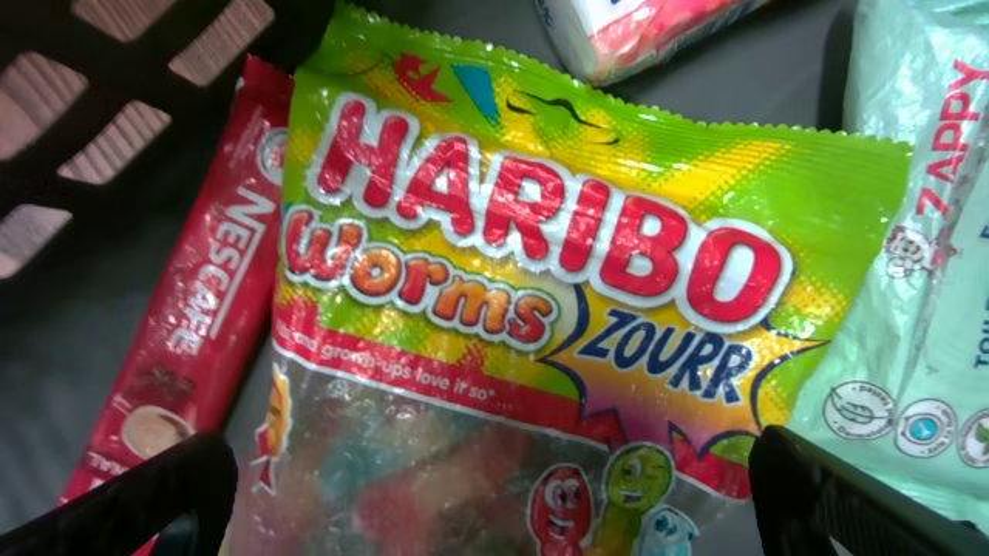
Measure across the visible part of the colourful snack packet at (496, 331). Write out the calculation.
Real size ≈ 11.9 cm
Edges: (278, 276), (791, 407)
Size in the image = √((791 - 278)² + (407 - 276)²) = 529 px
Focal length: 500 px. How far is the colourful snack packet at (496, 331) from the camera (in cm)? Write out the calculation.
Distance = focal length · real size / size in the image = 500 · 11.9 / 529 = 11.2 cm
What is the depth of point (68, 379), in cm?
14.8
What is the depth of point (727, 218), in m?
0.108
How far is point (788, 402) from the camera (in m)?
0.111
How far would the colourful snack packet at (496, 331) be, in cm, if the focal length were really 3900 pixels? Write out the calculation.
Distance = focal length · real size / size in the image = 3900 · 11.9 / 529 = 87.7 cm
